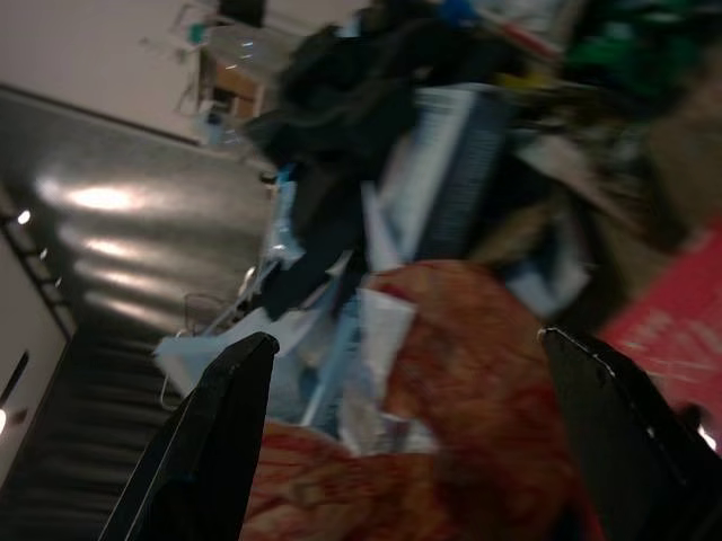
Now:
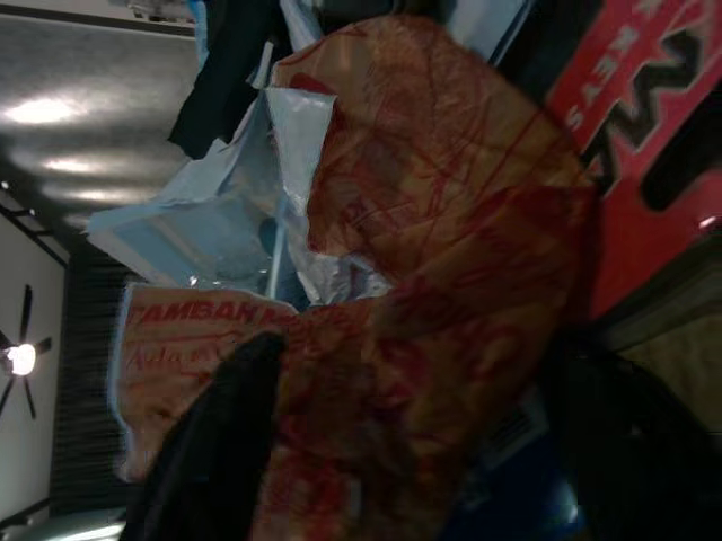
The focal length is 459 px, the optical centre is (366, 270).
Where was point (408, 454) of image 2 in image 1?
out of view
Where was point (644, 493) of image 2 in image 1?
on the gripper
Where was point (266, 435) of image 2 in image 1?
out of view
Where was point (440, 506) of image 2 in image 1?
out of view
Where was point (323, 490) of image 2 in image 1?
out of view
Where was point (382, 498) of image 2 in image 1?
out of view
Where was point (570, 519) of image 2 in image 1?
out of view
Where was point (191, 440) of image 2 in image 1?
on the gripper
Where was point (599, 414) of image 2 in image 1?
on the gripper
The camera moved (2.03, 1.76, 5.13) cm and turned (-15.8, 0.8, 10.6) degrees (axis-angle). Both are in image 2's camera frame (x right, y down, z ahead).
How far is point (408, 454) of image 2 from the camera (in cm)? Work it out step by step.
In image 1: out of view, so can't triangulate
Depth by eye ≈ 9.2 cm
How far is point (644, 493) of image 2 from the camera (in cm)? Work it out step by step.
In image 1: it moves with the camera, so can't triangulate
Depth by eye ≈ 6.8 cm
